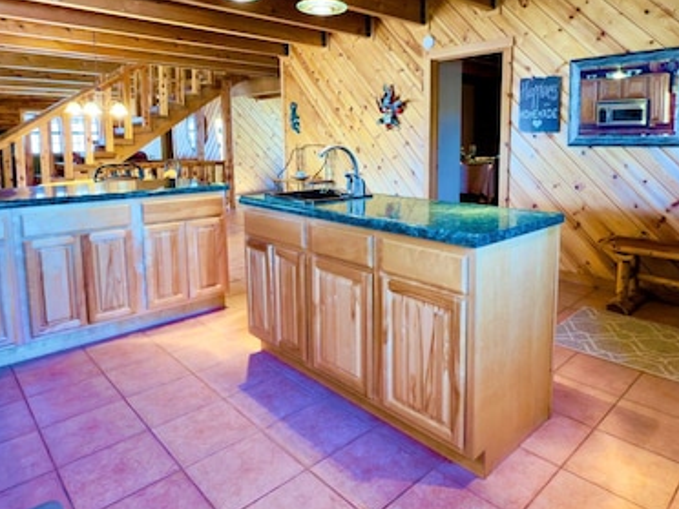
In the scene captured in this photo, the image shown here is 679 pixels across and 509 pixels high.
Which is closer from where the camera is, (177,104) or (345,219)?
(345,219)

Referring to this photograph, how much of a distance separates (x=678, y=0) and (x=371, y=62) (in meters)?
2.94

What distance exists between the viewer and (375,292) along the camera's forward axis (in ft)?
6.73

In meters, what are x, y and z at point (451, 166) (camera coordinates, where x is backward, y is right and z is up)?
(-5.18, 1.23, 0.97)

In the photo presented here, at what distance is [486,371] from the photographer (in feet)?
5.97

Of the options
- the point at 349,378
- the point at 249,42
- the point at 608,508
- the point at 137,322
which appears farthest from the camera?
the point at 249,42

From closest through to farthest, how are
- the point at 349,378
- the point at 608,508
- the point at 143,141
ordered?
the point at 608,508 < the point at 349,378 < the point at 143,141

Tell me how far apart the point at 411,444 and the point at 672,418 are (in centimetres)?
118

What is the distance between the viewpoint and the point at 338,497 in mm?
1855

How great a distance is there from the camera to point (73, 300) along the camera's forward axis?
3.11 meters

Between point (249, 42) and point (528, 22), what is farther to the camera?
point (249, 42)

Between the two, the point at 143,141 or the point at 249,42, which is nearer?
the point at 249,42

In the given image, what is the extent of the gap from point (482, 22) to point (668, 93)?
1684 millimetres

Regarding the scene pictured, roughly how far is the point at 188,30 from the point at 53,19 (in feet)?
4.27

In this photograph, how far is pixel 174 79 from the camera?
800 centimetres

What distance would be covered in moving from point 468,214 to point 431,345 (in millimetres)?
559

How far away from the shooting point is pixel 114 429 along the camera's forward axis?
2316 millimetres

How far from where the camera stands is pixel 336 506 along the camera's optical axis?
181 centimetres

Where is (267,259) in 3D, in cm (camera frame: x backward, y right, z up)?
(-269, -38, -1)

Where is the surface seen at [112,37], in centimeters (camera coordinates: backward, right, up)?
(-567, -266, 257)

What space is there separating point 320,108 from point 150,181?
280cm

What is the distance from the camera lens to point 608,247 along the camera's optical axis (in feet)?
11.2

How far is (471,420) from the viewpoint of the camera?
71.9 inches
